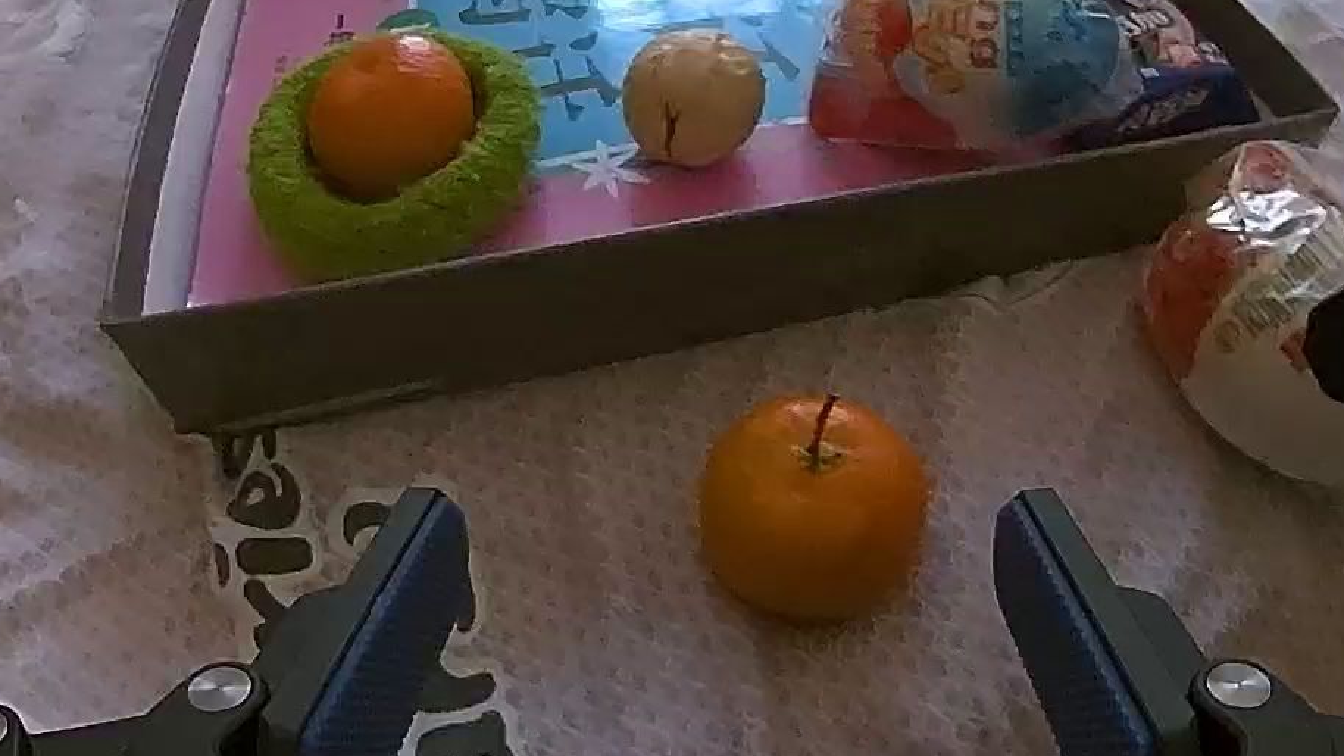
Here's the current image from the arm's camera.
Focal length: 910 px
<question>To make space for a caption beside the orange at x=388, y=115, away from the pale fruit at x=691, y=88, should the image be padded on the left or right edge?</question>
<answer>left</answer>
<question>Which half, bottom or top, does the orange at x=388, y=115 occupy after the frame is given a three-quarter turn clockwise?</question>
<answer>bottom</answer>
